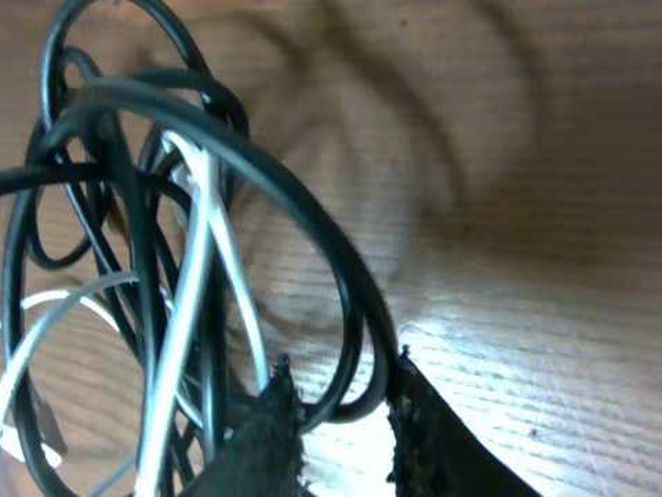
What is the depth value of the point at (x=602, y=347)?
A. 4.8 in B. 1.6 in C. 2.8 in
A.
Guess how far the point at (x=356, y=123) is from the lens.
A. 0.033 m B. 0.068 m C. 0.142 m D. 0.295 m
C.
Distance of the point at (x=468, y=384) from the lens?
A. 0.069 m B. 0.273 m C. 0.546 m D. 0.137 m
D.
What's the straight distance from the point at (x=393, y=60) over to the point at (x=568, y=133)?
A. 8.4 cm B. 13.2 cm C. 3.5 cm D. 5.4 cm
D.
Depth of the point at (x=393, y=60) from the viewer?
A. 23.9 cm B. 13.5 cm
B.
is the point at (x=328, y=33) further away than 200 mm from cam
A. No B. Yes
A.
